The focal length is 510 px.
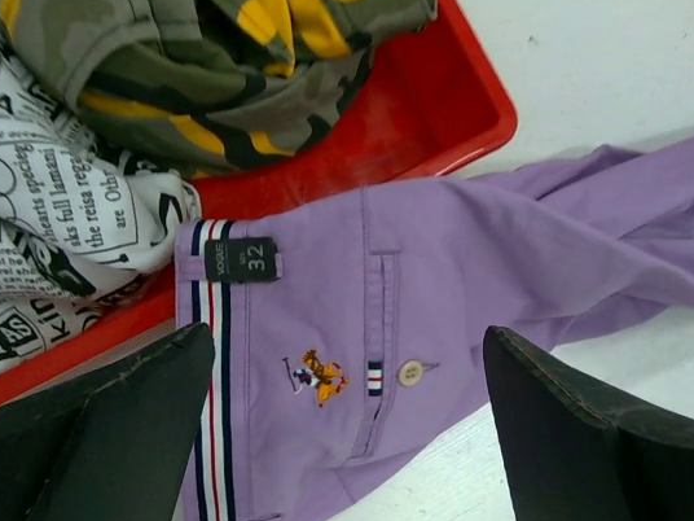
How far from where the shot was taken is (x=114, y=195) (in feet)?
0.850

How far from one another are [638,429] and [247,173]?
1.070ft

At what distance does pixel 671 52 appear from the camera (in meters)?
0.445

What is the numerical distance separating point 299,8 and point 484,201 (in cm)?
14.1

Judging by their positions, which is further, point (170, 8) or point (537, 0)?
point (537, 0)

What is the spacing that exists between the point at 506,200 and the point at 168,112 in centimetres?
18.8

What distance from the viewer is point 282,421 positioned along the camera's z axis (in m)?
0.264

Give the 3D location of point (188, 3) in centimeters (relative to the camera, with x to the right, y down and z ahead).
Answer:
(-7.1, -11.5, 23.4)

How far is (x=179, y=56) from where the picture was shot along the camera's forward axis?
25.2 cm

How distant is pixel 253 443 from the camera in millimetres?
267

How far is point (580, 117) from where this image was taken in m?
0.422

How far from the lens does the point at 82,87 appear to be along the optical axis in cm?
25.2

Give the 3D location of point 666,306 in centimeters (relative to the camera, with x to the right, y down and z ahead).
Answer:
(25.6, 3.7, 39.4)

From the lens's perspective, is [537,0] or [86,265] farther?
[537,0]

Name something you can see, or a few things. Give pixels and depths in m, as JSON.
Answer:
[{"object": "red bin", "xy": [413, 121], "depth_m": 0.391}, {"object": "trousers", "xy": [478, 252], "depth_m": 0.277}]

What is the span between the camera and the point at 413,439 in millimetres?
303

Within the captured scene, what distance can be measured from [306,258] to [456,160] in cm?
12.4

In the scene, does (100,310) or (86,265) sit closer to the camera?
(86,265)
